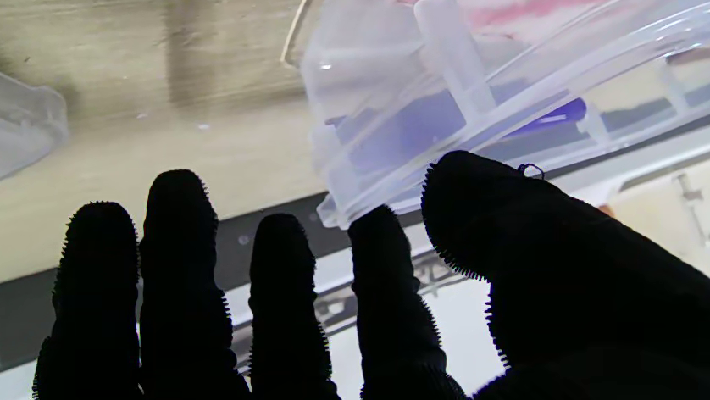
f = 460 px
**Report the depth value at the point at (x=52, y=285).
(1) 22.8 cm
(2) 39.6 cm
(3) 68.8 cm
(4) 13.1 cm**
(2) 39.6 cm

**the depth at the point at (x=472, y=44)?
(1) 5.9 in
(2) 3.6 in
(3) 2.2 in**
(2) 3.6 in

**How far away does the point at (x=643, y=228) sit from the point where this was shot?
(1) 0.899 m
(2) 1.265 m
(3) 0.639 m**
(3) 0.639 m

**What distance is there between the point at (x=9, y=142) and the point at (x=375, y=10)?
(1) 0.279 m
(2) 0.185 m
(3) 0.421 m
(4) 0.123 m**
(4) 0.123 m

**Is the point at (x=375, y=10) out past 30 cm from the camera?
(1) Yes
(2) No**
(2) No

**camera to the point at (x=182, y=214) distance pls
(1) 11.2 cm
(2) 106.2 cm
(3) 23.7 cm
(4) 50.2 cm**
(1) 11.2 cm

